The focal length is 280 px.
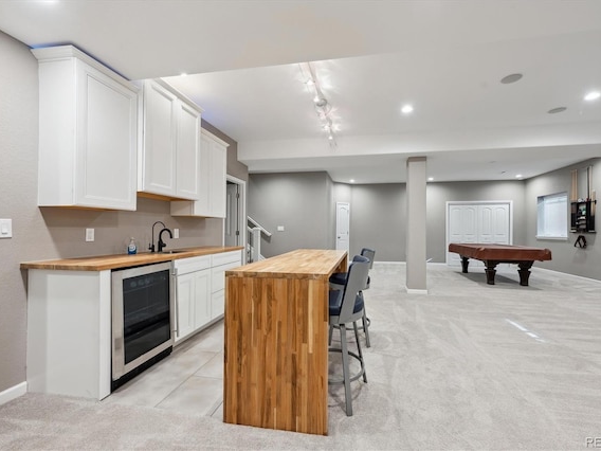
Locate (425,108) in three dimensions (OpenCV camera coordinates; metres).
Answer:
(1.66, -1.54, 3.61)

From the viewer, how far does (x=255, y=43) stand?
1986 mm

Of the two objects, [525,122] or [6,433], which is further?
[525,122]

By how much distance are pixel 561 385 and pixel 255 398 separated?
218cm

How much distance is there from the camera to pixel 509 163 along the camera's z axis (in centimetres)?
593

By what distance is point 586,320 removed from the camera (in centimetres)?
334

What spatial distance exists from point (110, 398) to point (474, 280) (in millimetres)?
6695

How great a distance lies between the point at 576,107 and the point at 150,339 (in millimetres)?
5460

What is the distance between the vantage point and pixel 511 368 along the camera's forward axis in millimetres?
2184

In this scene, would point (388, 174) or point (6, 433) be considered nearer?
point (6, 433)

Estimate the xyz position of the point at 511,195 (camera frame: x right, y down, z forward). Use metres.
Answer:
(6.35, -0.91, 8.07)

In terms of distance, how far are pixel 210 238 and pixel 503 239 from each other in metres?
8.40

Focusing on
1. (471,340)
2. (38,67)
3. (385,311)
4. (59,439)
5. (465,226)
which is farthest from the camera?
(465,226)

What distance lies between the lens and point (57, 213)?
218 cm

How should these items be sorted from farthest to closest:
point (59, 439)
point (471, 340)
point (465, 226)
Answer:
point (465, 226) → point (471, 340) → point (59, 439)

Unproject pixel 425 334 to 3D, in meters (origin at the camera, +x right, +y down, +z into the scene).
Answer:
(1.37, 1.18, 2.97)

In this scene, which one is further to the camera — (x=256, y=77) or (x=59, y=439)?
(x=256, y=77)

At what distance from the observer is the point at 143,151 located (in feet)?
8.35

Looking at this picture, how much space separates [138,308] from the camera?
2.20m

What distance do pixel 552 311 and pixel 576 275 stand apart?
372cm

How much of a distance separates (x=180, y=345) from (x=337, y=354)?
151 cm

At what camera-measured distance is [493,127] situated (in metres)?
4.21

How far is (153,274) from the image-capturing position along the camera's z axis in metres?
2.34
